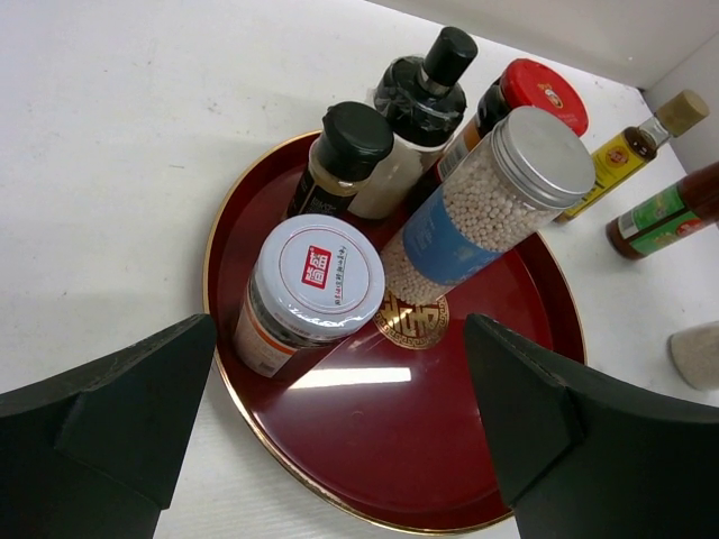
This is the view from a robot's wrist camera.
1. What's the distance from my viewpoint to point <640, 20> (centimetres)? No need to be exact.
About 62 centimetres.
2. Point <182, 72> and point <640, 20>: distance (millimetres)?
It comes to 649 millimetres.
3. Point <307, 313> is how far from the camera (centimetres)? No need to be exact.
Estimated at 19 centimetres.
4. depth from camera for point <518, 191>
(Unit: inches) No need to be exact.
The depth is 9 inches.
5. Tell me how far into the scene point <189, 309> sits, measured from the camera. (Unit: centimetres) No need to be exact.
27 centimetres, roughly.
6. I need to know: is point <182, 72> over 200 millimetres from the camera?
yes
